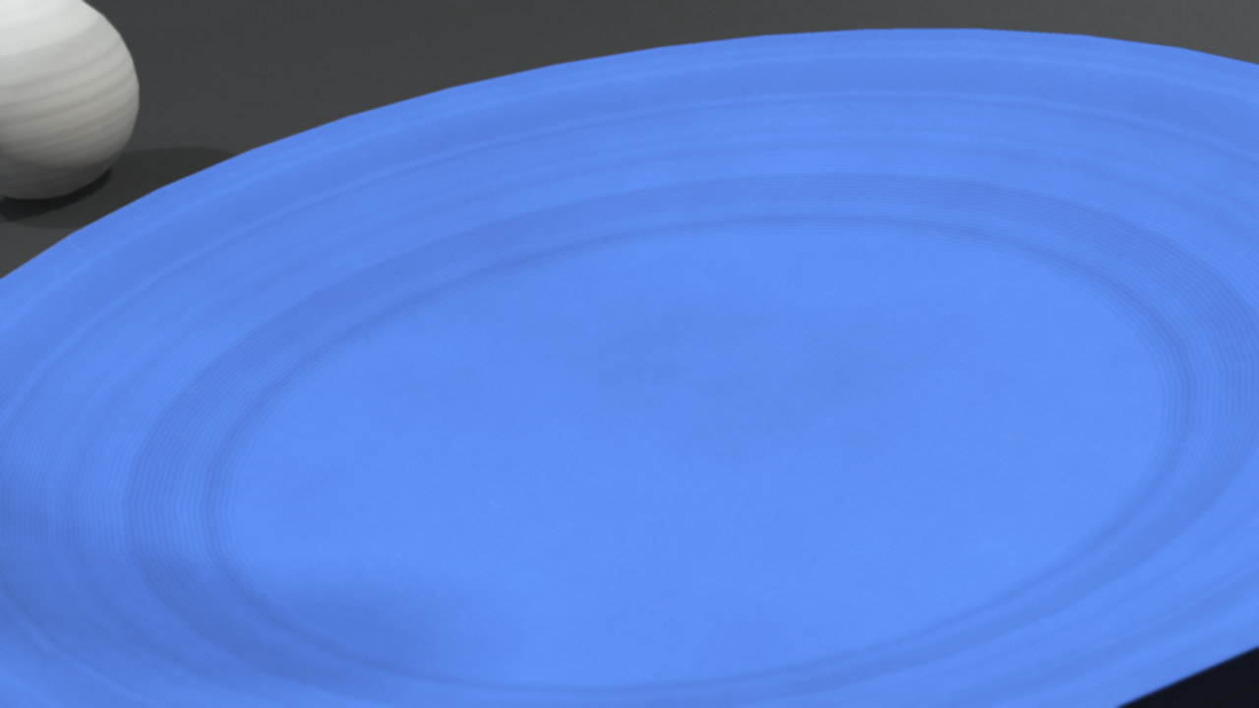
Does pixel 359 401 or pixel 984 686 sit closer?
pixel 984 686

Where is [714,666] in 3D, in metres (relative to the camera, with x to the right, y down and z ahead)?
(0.010, 0.036, 0.244)

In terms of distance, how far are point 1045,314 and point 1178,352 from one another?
0.083ft

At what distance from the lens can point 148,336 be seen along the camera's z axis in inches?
13.04

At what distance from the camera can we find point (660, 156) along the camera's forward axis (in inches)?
14.77

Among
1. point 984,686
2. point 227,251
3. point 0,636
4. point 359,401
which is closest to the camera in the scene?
point 984,686

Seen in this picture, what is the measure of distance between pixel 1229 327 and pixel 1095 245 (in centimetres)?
3.8

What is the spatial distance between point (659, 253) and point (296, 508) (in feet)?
0.293

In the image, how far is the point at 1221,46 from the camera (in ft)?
1.379

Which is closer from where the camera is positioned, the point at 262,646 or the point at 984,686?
the point at 984,686

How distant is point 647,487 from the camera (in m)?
0.284

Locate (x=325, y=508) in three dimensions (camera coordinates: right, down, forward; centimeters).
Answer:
(-4.2, 2.1, 29.2)

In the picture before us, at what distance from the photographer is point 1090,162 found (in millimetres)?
343

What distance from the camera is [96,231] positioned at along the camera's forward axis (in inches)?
13.76

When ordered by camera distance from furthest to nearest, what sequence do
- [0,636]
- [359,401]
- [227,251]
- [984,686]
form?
[227,251] > [359,401] > [0,636] > [984,686]

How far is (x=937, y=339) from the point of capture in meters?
0.312

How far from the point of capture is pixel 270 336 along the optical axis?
1.109 feet

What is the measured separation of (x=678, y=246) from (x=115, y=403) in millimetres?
98

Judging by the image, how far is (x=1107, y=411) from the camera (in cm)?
28.5

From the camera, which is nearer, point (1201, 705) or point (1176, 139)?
point (1201, 705)

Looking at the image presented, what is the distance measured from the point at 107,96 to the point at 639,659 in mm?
221

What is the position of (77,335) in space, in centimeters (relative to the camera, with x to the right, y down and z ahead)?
(-8.4, -0.3, 32.6)

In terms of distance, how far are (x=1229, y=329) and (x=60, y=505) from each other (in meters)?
0.160
